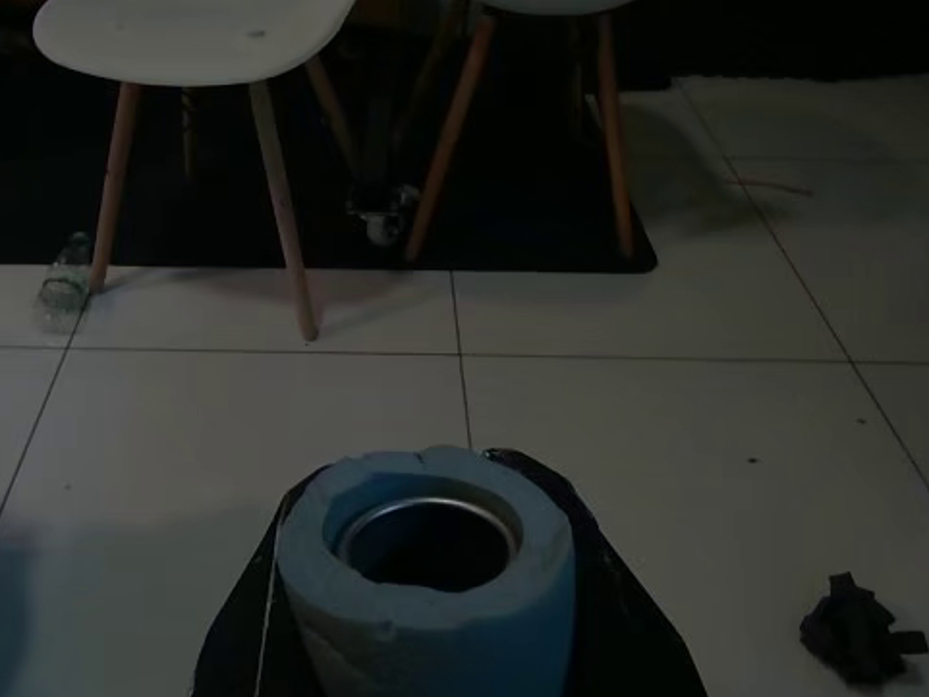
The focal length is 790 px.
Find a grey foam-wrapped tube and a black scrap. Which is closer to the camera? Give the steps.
Grey foam-wrapped tube: pixel (427, 616), depth ≈ 6.0 cm
Black scrap: pixel (854, 630), depth ≈ 80.3 cm
Depths: 6.0 < 80.3
Closer: grey foam-wrapped tube
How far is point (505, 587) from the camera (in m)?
0.063
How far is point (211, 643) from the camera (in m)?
0.069
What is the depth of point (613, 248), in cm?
131.3
